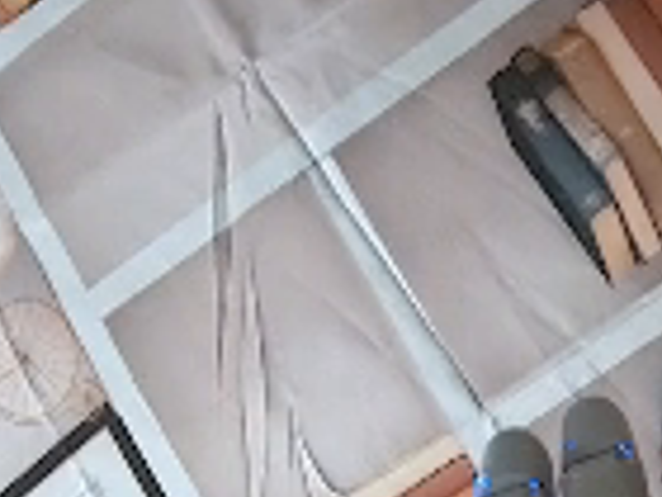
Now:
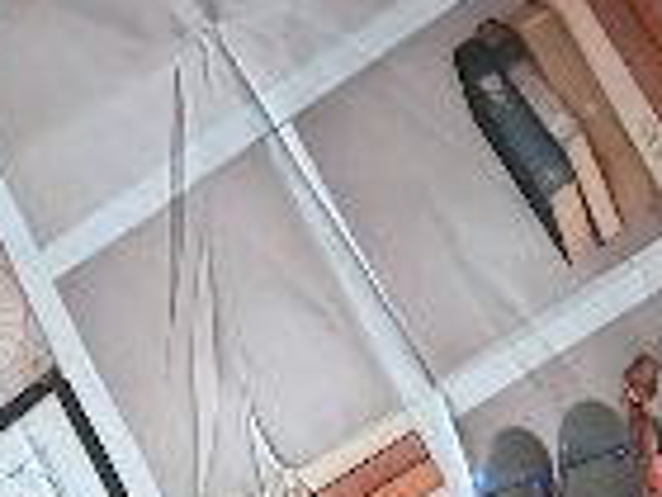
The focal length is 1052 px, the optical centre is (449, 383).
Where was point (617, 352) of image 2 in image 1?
[661, 370]
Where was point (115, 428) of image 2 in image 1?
[167, 460]
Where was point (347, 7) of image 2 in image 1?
[383, 39]
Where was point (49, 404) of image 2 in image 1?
[101, 440]
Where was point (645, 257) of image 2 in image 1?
out of view
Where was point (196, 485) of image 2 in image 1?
out of view
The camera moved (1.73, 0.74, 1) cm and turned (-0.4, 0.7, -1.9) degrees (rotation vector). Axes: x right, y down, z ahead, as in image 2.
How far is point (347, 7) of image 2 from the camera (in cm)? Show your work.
In image 1: (383, 39)
Lens distortion: small, but non-square pixels can throw off triangulation
Depth by eye: about 54.6 cm
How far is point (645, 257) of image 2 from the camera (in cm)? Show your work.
In image 1: out of view, so can't triangulate
Depth by eye: about 50.8 cm
